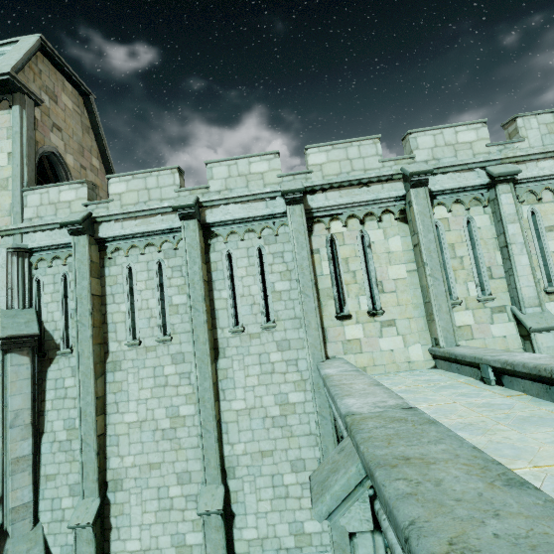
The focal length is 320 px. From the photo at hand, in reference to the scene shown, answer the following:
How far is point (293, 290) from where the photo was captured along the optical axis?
9640mm

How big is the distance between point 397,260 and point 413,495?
851cm

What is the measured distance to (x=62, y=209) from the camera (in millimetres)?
10319

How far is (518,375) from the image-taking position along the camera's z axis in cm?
550

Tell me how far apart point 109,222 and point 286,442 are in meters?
8.53

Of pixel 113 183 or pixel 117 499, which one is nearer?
pixel 117 499

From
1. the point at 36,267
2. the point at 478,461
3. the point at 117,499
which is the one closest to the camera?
the point at 478,461

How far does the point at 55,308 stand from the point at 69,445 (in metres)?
4.12

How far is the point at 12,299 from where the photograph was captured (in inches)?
385

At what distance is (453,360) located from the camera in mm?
7822

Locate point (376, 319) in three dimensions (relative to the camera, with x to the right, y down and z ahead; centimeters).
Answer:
(296, 126, 939)

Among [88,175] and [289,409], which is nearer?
[289,409]

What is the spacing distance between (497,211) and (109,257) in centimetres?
1189

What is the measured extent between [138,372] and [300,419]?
5.00m

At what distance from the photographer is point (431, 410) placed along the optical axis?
5208 mm

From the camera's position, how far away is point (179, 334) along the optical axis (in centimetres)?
965

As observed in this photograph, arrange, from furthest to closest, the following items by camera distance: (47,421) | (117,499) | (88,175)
(88,175) → (47,421) → (117,499)

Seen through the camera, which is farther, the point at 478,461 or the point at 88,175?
the point at 88,175

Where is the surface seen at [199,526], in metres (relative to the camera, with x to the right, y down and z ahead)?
(-2.10, 6.75, 8.44)

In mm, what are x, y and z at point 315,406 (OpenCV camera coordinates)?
(1041, 3515, 8529)

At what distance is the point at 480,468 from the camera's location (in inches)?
79.3

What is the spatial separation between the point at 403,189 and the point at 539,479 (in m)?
8.31

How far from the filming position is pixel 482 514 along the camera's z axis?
1.56 meters
